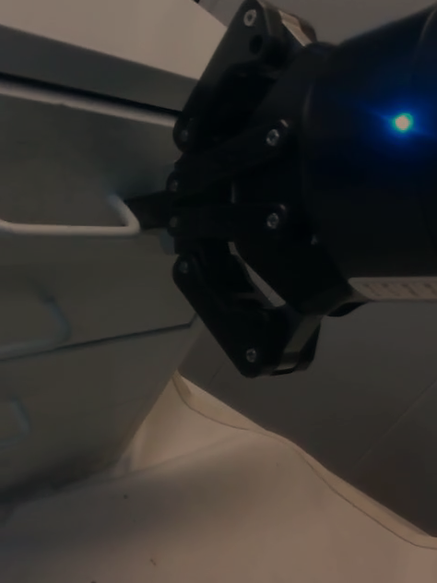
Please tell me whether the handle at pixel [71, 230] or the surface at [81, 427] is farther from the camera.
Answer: surface at [81, 427]
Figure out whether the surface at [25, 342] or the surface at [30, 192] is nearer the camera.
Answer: surface at [30, 192]
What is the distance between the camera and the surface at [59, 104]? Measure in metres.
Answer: 0.197
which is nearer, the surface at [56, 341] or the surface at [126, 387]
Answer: surface at [56, 341]
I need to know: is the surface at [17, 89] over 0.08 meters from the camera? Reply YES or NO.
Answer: YES
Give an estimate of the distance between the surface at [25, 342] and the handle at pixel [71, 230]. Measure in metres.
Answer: 0.085
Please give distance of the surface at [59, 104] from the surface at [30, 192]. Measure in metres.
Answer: 0.037
